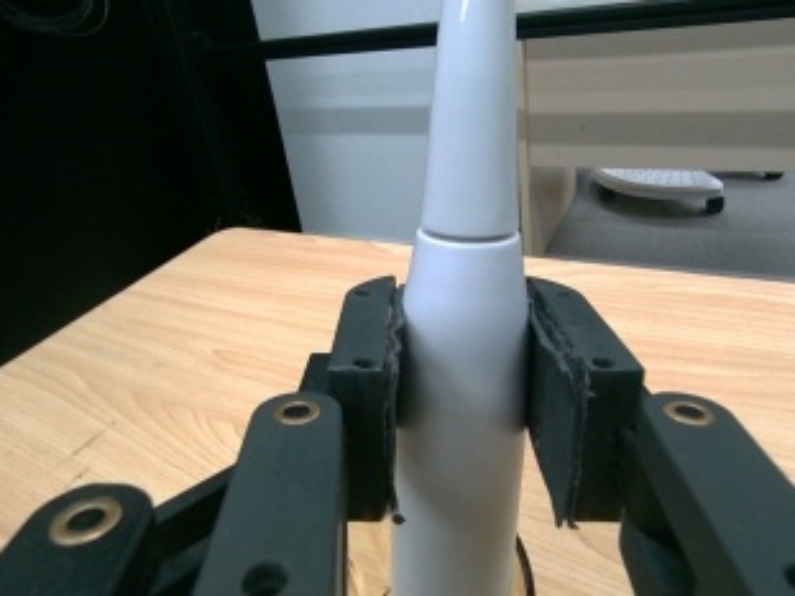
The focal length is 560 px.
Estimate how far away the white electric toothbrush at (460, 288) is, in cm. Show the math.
True span ~ 2.0 cm
Opposite edges: (408, 287), (526, 291)
Span in the image = sqrt((526 - 408)**2 + (291 - 287)**2) = 118 px
Distance = focal length * true span / span in the image = 560 * 2.0 / 118 = 9.5 cm
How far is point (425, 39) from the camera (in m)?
1.026
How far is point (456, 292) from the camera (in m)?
0.089
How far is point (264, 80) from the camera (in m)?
1.303
